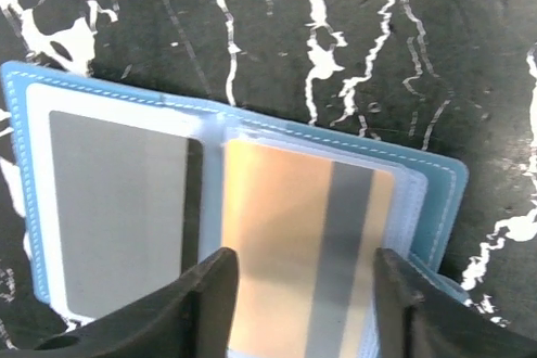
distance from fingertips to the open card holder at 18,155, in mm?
Roughly 114mm.
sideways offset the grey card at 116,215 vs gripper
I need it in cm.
6.8cm left.
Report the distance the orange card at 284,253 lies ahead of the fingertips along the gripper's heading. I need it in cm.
Roughly 0.7cm.
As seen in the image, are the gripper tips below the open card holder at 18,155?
Yes.
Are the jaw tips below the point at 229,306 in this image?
No.
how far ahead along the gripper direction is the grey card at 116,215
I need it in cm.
Roughly 2.4cm.
